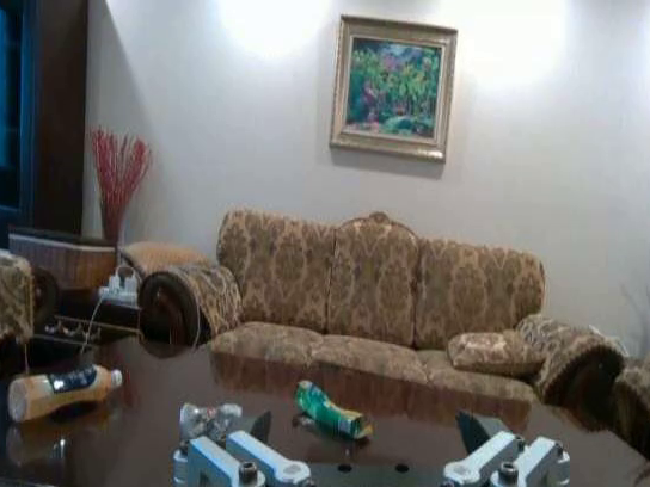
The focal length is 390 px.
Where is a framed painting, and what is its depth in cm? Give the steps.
Position in the image: (394, 66)
Edges: (336, 82), (450, 95)
Size in pixels = sqrt((450 - 336)^2 + (95 - 82)^2) = 115 px
Real size: about 77.8 cm
Distance = focal length * real size / size in pixels = 390 * 77.8 / 115 = 263.8 cm
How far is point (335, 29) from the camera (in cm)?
266.3
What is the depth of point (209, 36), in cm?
272.3
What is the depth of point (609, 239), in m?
2.599
